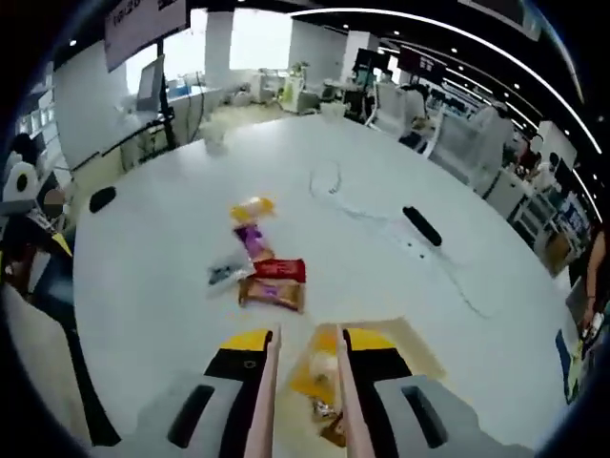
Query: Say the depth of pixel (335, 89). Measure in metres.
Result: 2.913 m.
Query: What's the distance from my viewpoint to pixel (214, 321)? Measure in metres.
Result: 0.227 m.
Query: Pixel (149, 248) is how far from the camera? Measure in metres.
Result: 0.276 m.
